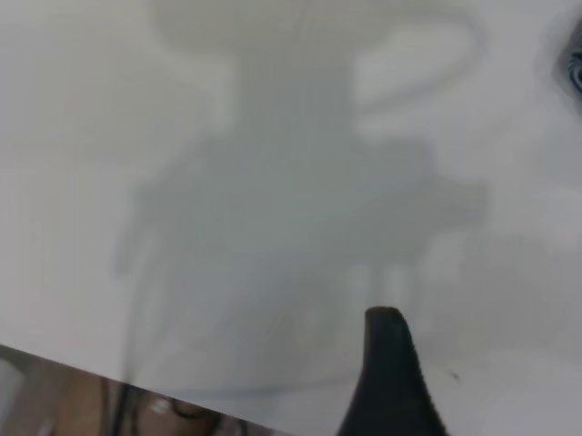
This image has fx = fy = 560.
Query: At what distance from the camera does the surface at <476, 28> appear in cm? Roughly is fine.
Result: 24
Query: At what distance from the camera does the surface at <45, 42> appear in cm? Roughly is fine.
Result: 23
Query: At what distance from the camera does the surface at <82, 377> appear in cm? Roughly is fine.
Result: 30
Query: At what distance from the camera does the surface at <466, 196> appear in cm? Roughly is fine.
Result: 26
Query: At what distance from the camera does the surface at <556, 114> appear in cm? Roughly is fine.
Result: 25
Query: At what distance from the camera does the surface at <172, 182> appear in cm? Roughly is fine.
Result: 25
